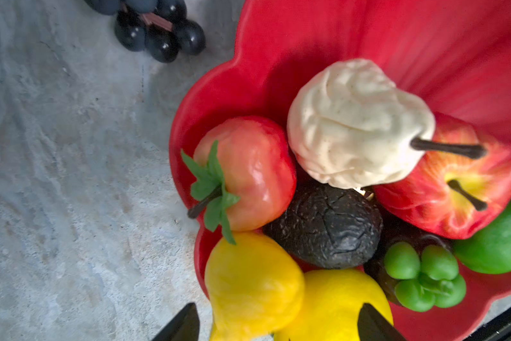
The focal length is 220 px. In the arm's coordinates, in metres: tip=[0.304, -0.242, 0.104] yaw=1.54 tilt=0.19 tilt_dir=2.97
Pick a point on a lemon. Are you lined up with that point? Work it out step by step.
Lemon: at (253, 275)
Where the gripper would land: (278, 285)
Gap right in the picture ~ -0.012 m
Gap up in the picture ~ 0.006 m
Picture right, in the arm's axes = (cos(yaw), sin(yaw)) = (cos(1.54), sin(1.54)) = (0.031, 1.000)
Picture up, in the arm's axes = (-sin(yaw), cos(yaw)) = (-1.000, 0.031)
Move = gap right * picture right + gap up * picture up = -0.012 * (0.031, 1.000) + 0.006 * (-1.000, 0.031) = (-0.006, -0.012) m
Target = tip + move = (0.304, -0.242) + (-0.006, -0.012) = (0.298, -0.254) m
Distance to move = sqrt((-0.006)**2 + (-0.012)**2) = 0.013 m
Lined up (within 0.02 m)? 0.013 < 0.02, so yes
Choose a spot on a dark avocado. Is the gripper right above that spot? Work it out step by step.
Dark avocado: at (328, 227)
Where the gripper would land: (278, 285)
Gap right in the picture ~ 0.031 m
Gap up in the picture ~ 0.017 m
Picture right, in the arm's axes = (cos(yaw), sin(yaw)) = (cos(1.54), sin(1.54)) = (0.031, 1.000)
Picture up, in the arm's axes = (-sin(yaw), cos(yaw)) = (-1.000, 0.031)
Move = gap right * picture right + gap up * picture up = 0.031 * (0.031, 1.000) + 0.017 * (-1.000, 0.031) = (-0.016, 0.032) m
Target = tip + move = (0.304, -0.242) + (-0.016, 0.032) = (0.288, -0.210) m
Distance to move = sqrt((-0.016)**2 + 0.032**2) = 0.036 m
Lined up (within 0.02 m)? 0.036 >= 0.02, so no
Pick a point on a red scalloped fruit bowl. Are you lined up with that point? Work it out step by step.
Red scalloped fruit bowl: at (480, 51)
Where the gripper would land: (278, 285)
Gap right in the picture ~ 0.124 m
Gap up in the picture ~ 0.112 m
Picture right, in the arm's axes = (cos(yaw), sin(yaw)) = (cos(1.54), sin(1.54)) = (0.031, 1.000)
Picture up, in the arm's axes = (-sin(yaw), cos(yaw)) = (-1.000, 0.031)
Move = gap right * picture right + gap up * picture up = 0.124 * (0.031, 1.000) + 0.112 * (-1.000, 0.031) = (-0.108, 0.127) m
Target = tip + move = (0.304, -0.242) + (-0.108, 0.127) = (0.196, -0.115) m
Distance to move = sqrt((-0.108)**2 + 0.127**2) = 0.167 m
Lined up (within 0.02 m)? 0.167 >= 0.02, so no
